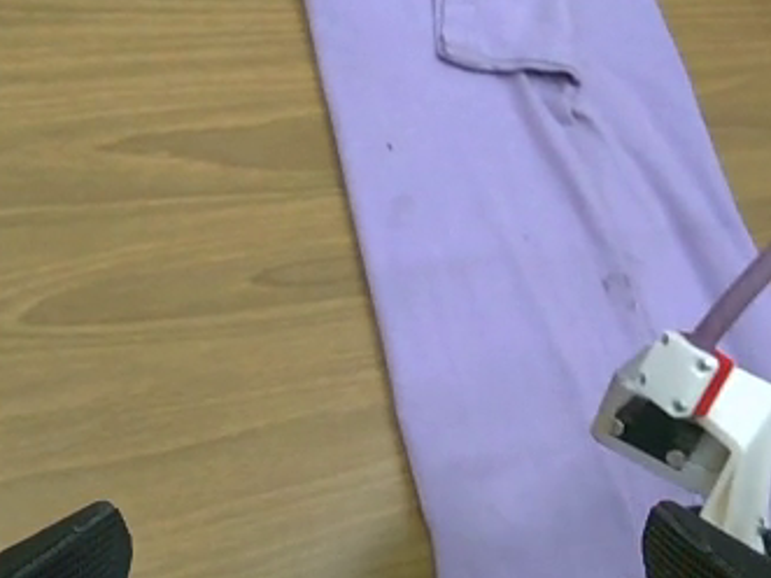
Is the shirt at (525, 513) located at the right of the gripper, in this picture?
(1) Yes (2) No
(1)
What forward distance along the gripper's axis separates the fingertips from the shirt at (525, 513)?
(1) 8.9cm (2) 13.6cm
(2)
